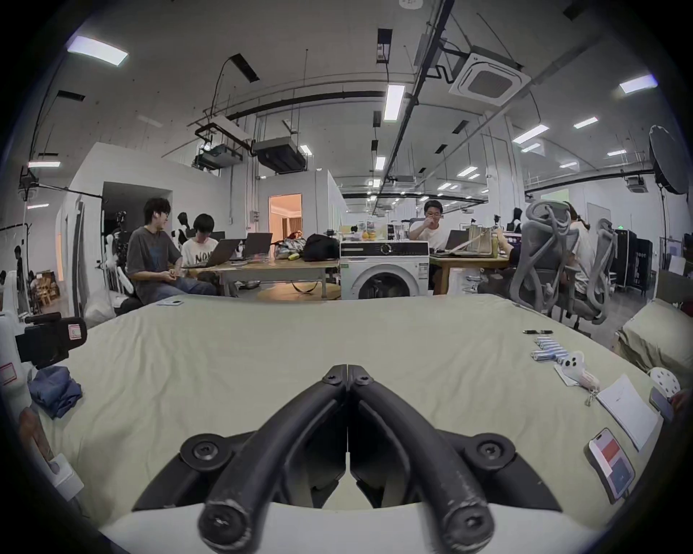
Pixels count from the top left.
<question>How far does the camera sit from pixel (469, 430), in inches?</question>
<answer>8.8</answer>
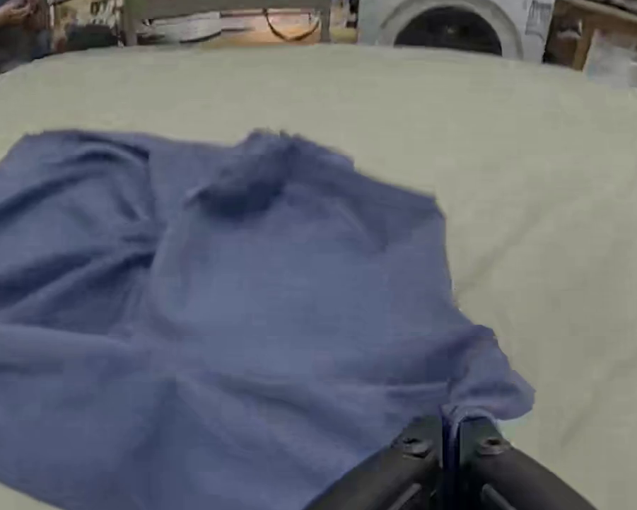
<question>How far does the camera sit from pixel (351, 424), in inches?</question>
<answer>6.2</answer>
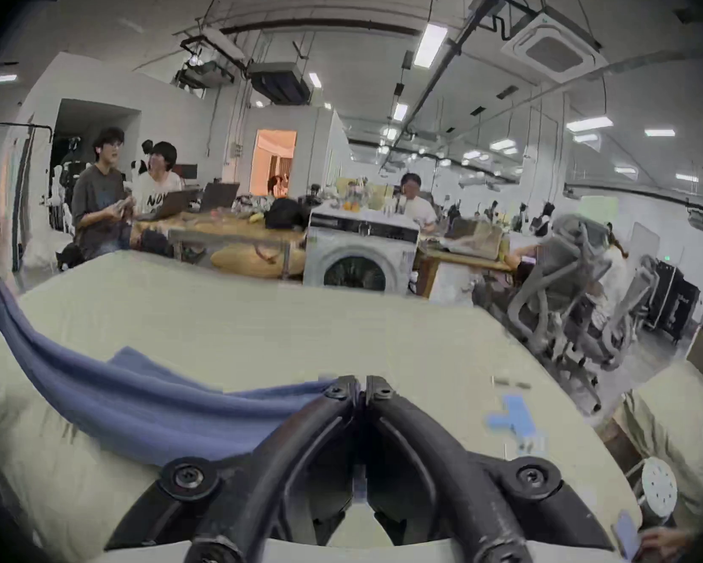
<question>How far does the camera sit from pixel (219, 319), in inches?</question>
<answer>25.4</answer>
